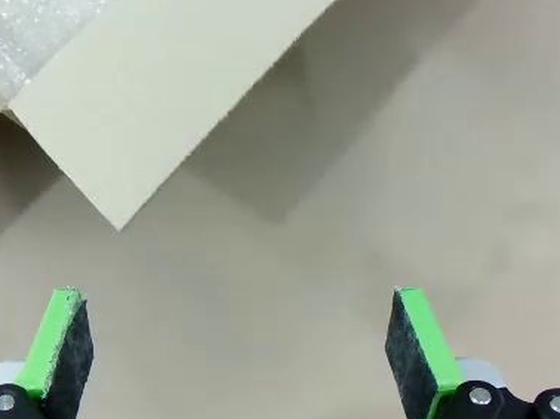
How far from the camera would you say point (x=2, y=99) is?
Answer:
33.2 centimetres
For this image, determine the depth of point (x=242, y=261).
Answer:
38.0 centimetres
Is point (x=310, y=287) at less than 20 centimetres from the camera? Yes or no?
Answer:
no
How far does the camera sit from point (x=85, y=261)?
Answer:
37.7 centimetres
